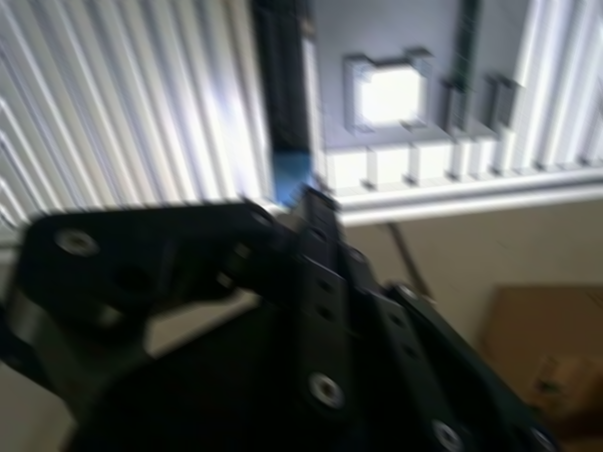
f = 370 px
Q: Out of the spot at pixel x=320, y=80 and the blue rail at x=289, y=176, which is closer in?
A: The blue rail at x=289, y=176.
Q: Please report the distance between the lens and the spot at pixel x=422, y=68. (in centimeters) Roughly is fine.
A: 28 centimeters.
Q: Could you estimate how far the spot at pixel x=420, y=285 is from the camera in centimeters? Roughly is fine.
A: 54 centimeters.
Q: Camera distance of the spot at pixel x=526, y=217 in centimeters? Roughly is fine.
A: 110 centimeters.
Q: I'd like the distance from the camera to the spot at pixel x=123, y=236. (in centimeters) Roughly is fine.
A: 8 centimeters.
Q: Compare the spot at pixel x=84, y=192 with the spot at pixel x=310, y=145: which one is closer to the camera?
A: The spot at pixel x=310, y=145.
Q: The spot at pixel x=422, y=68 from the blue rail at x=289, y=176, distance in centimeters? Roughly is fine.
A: 17 centimeters.
